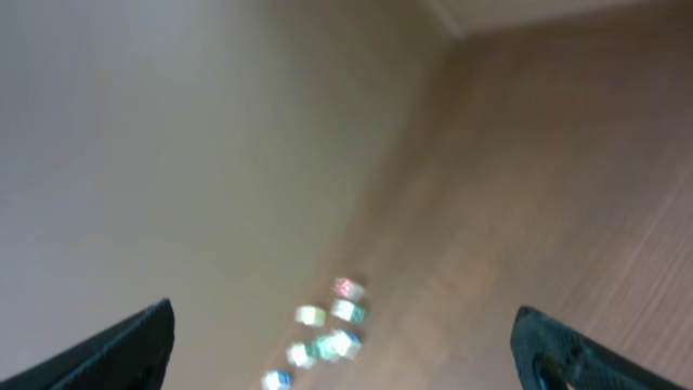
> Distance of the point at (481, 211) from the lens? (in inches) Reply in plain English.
The point at (481, 211) appears at a camera distance of 21.2 inches.
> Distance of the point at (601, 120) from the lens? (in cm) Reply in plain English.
The point at (601, 120) lies at roughly 45.8 centimeters from the camera.
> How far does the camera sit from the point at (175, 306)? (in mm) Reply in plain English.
Measured from the camera, the point at (175, 306) is 687 millimeters away.
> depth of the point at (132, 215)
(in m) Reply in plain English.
From where the picture was taken, the point at (132, 215) is about 0.613 meters away.
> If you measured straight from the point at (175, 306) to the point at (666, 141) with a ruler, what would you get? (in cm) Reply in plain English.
The point at (175, 306) and the point at (666, 141) sit about 80.2 centimeters from each other.
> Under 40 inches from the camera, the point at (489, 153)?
Yes
